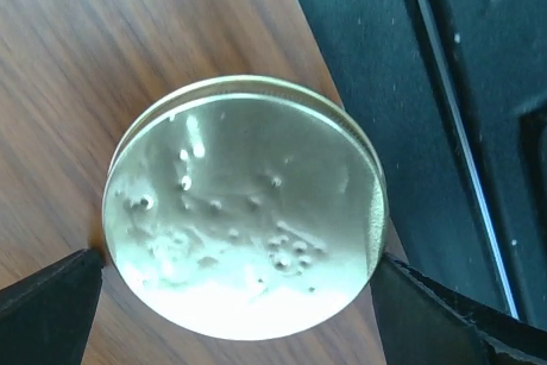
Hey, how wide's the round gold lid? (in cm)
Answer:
7.4
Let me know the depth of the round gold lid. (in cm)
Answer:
11.9
